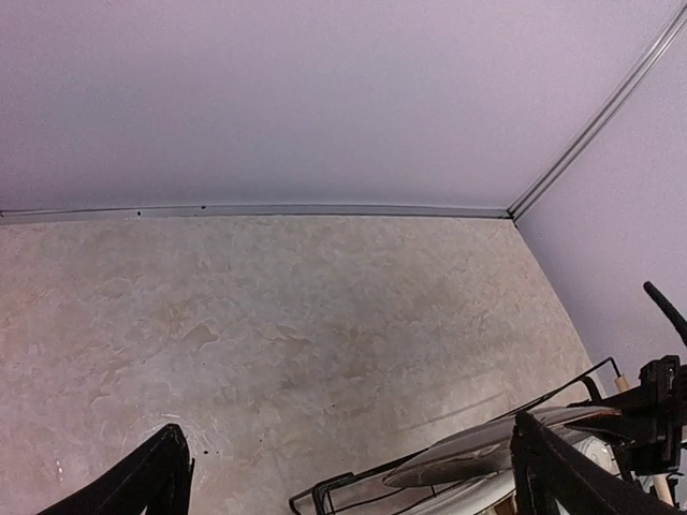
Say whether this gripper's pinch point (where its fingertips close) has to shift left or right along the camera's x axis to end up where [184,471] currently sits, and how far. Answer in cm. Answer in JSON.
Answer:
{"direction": "left", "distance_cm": 4.7}

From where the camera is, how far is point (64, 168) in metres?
0.407

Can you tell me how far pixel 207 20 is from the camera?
33.4 cm

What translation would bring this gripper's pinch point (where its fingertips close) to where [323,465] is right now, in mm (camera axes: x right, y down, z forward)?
(-25, 190, 302)

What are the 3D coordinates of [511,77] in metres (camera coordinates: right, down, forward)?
(0.285, -0.308, 0.555)

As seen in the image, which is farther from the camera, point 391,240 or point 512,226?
point 512,226

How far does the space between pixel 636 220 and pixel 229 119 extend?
846mm

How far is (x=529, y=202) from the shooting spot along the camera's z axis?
36.43 inches

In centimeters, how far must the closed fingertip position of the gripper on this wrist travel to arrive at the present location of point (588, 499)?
6.2

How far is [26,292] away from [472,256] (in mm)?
766

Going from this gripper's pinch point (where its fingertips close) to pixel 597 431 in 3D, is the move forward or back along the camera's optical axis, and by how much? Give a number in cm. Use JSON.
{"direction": "forward", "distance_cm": 14.0}

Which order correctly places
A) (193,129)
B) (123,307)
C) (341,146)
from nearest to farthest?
1. (123,307)
2. (193,129)
3. (341,146)

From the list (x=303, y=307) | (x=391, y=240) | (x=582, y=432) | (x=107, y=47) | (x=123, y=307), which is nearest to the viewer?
(x=582, y=432)

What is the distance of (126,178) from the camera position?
47.0cm

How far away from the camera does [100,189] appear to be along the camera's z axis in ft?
1.522

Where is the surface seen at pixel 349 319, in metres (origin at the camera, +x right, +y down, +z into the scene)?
(0.007, 0.087, 0.538)

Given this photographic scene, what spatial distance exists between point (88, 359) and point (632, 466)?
54.8 cm

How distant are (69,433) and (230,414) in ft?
0.618

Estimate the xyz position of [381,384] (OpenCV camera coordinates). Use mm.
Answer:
(50, 170, 492)

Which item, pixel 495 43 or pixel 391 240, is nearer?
pixel 495 43

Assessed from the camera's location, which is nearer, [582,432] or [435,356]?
[582,432]

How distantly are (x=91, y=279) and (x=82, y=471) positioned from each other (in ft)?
0.778

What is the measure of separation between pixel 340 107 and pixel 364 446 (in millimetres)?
455

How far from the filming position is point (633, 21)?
1.599 ft

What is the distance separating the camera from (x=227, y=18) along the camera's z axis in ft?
1.119

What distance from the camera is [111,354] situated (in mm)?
370

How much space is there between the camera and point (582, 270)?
0.810m
